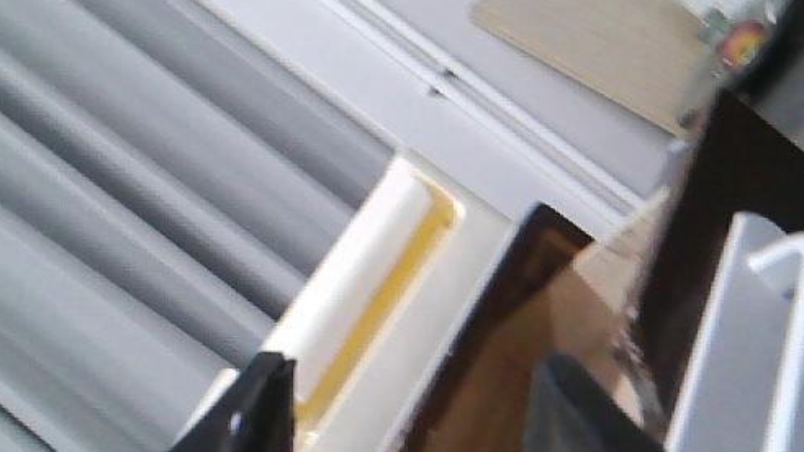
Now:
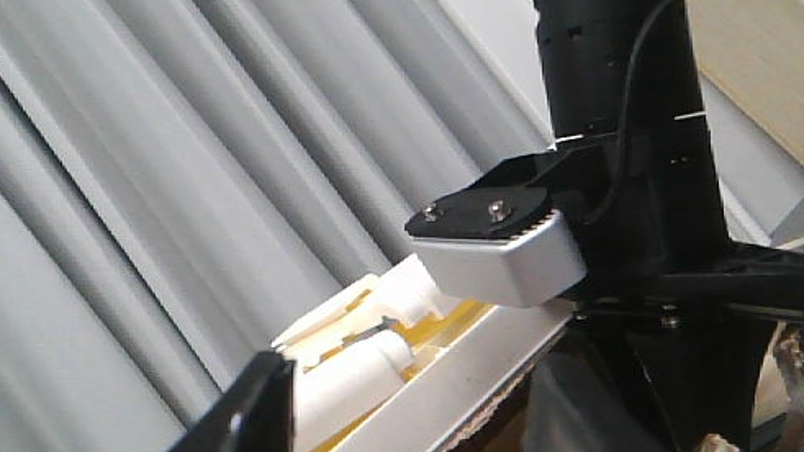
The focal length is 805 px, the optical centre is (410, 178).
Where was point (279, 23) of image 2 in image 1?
[106, 122]
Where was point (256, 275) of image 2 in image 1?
[145, 391]
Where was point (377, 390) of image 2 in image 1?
out of view
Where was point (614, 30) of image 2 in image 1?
moved
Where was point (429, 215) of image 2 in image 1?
moved
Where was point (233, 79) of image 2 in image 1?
[68, 193]
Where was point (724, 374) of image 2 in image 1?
moved
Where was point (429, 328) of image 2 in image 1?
hidden
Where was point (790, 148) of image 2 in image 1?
[640, 109]
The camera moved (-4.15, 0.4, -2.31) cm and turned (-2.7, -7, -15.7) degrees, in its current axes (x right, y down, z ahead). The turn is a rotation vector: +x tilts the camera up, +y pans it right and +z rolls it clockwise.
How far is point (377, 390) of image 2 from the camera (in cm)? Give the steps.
Match in image 1: out of view, so can't triangulate
Estimated depth ≈ 33.9 cm
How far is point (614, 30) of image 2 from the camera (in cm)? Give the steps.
Match in image 1: it moved, so can't triangulate
Estimated depth ≈ 27.6 cm
